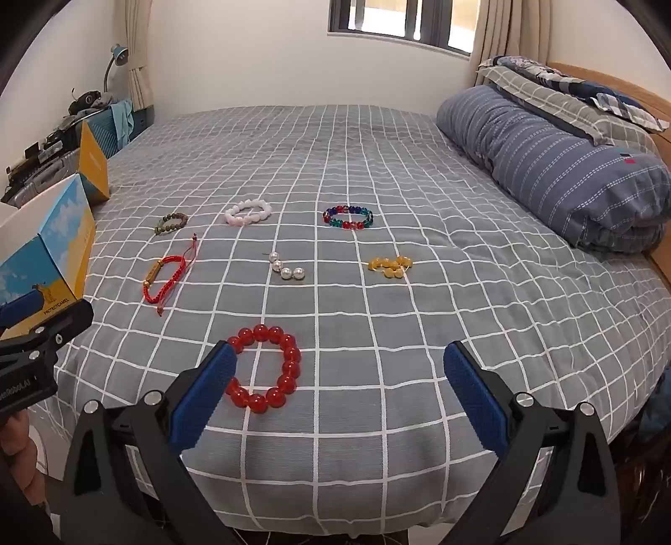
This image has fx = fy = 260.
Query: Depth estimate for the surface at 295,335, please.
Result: 21.4 centimetres
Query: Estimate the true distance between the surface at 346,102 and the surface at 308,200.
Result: 93.4 centimetres
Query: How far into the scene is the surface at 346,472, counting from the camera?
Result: 13.4 centimetres
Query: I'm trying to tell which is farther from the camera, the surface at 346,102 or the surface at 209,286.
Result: the surface at 346,102
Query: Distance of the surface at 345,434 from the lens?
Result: 15.3 centimetres
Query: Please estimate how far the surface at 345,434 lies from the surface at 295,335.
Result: 9.4 centimetres
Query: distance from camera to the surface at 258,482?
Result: 12.2 centimetres
